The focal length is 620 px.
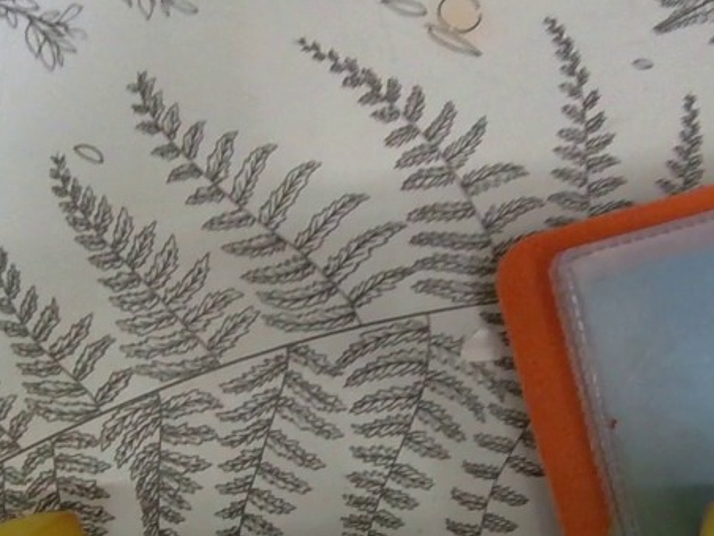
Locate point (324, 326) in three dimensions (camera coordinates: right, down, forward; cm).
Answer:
(-0.5, 1.0, 10.5)

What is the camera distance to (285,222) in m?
0.107

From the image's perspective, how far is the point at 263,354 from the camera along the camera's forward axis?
0.104 metres

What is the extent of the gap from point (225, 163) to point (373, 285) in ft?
0.108

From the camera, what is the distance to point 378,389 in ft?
0.341

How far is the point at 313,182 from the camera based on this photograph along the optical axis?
0.107 metres

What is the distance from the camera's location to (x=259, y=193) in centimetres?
10.7

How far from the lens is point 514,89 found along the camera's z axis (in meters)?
0.109

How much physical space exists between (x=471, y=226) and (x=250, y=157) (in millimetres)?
40

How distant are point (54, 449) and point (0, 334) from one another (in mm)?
21

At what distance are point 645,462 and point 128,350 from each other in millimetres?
88

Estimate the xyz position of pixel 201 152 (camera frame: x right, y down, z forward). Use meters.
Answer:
(-0.026, -0.020, 0.108)

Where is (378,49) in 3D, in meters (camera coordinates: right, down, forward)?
(0.004, -0.038, 0.109)

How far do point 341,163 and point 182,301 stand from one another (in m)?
0.036

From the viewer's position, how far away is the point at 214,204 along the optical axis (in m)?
0.107

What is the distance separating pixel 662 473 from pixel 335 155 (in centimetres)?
7.6

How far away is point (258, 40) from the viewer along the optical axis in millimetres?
109

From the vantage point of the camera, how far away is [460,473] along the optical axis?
0.337 ft
